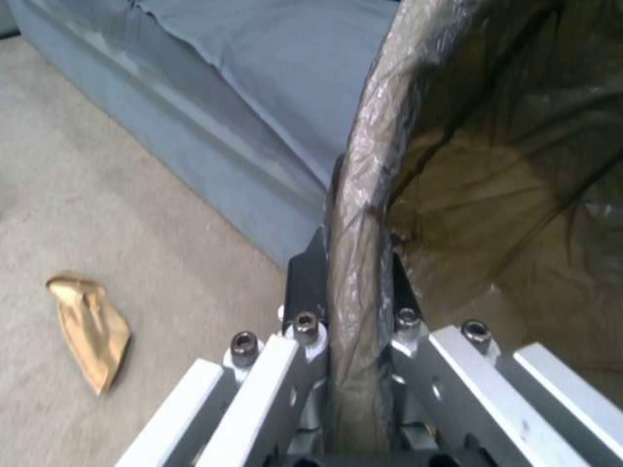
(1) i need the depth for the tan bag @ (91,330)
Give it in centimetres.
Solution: 46.7 centimetres
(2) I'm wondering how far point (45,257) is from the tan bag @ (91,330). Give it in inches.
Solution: 8.3 inches
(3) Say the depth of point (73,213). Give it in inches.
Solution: 25.4 inches
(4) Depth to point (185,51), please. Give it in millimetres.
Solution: 477 millimetres
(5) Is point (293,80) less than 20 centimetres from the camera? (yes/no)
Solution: no
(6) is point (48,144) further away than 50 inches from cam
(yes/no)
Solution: no
